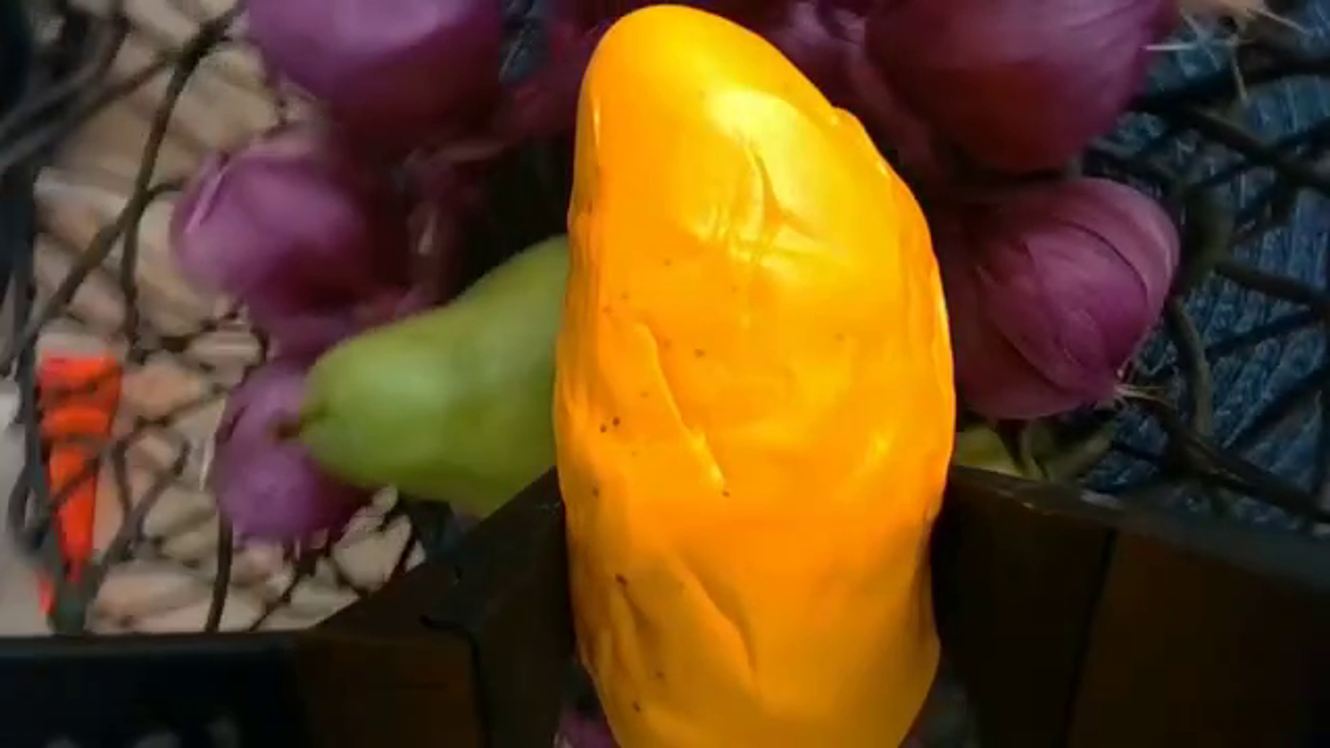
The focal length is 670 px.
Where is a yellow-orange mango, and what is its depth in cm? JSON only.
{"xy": [759, 375], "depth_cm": 7.6}
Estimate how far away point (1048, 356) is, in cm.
12.5
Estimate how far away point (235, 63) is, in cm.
31.4
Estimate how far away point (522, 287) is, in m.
0.116
